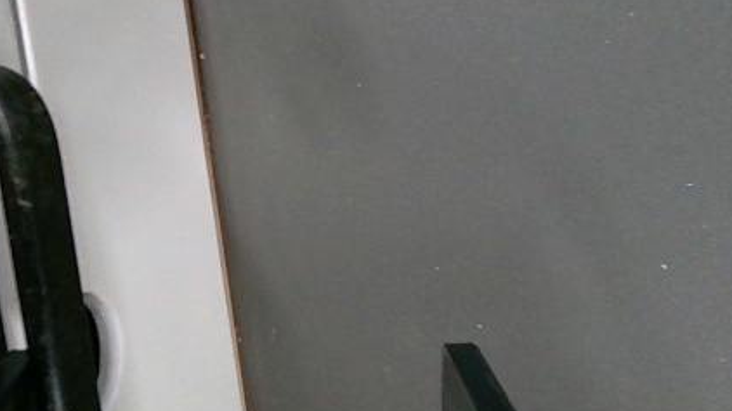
[request] to point at the black bar handle seen at 30,231 how must the gripper move in left right and up down
[reply] 1.7 inches left / 1.8 inches up
[request] Quick one: depth of the black bar handle seen at 30,231?
[reply] 5.5 inches
